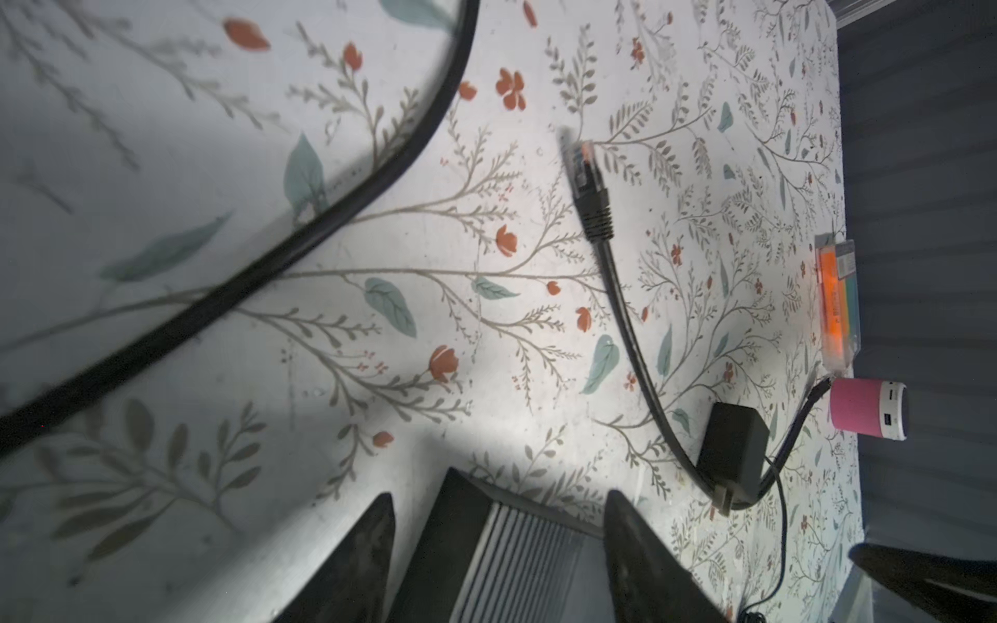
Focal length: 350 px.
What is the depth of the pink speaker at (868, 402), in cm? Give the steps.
Real size ≈ 6.2 cm
Opposite edges: (866, 435), (870, 379)
Apparent size = √((870 − 866)² + (435 − 379)²) = 56 px
Depth = focal length × real size / apparent size = 350 × 6.2 / 56 = 38.8 cm
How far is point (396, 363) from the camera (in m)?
0.117
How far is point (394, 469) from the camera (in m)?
0.116
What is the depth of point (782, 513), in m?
0.309
